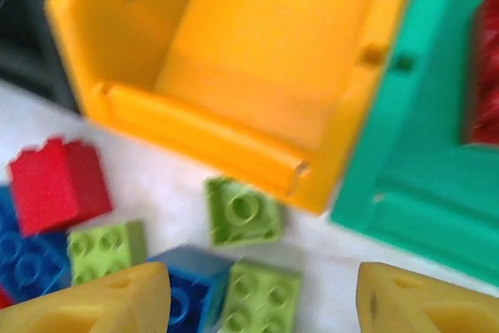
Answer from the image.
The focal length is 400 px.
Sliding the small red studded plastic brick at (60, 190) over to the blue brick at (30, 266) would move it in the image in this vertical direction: down.
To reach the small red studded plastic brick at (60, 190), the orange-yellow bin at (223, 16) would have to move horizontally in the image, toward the left.
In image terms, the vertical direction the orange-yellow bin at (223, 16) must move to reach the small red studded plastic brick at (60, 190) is down.
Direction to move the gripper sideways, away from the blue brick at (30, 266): right.
